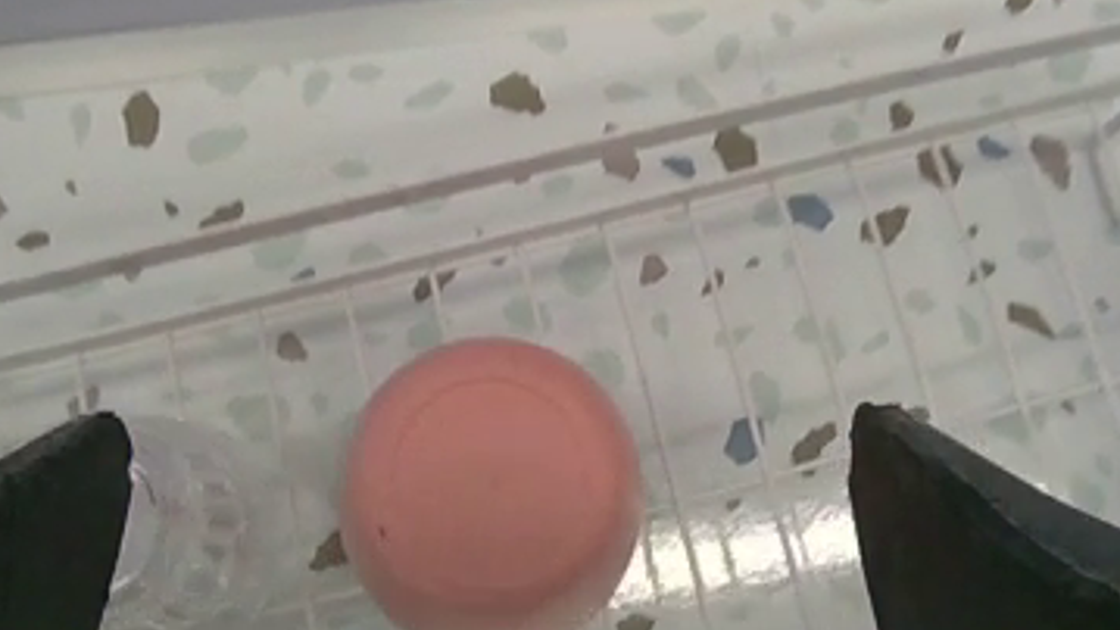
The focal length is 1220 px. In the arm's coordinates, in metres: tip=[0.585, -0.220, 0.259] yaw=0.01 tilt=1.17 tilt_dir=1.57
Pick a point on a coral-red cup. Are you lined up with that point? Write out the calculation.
Coral-red cup: at (494, 488)
Going straight down, the gripper lands at: (497, 510)
Offset right in the image ~ -0.001 m
Offset up in the image ~ 0.004 m
Image right, in the arm's axes = (cos(yaw), sin(yaw)) = (cos(0.01), sin(0.01)) = (1.000, 0.010)
Image up, in the arm's axes = (-sin(yaw), cos(yaw)) = (-0.010, 1.000)
Move = offset right * image right + offset up * image up = -0.001 * (1.000, 0.010) + 0.004 * (-0.010, 1.000) = (-0.001, 0.004) m
Target = tip + move = (0.585, -0.220) + (-0.001, 0.004) = (0.584, -0.216) m
Length of the move = sqrt((-0.001)**2 + 0.004**2) = 0.004 m
Lined up (within 0.02 m)? 0.004 < 0.02, so yes
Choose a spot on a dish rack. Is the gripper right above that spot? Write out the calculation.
Dish rack: at (1027, 244)
Going straight down, the gripper lands at: (497, 510)
Offset right in the image ~ 0.178 m
Offset up in the image ~ 0.104 m
Image right, in the arm's axes = (cos(yaw), sin(yaw)) = (cos(0.01), sin(0.01)) = (1.000, 0.010)
Image up, in the arm's axes = (-sin(yaw), cos(yaw)) = (-0.010, 1.000)
Move = offset right * image right + offset up * image up = 0.178 * (1.000, 0.010) + 0.104 * (-0.010, 1.000) = (0.177, 0.106) m
Target = tip + move = (0.585, -0.220) + (0.177, 0.106) = (0.762, -0.114) m
Length of the move = sqrt(0.177**2 + 0.106**2) = 0.206 m
Lined up (within 0.02 m)? 0.206 >= 0.02, so no
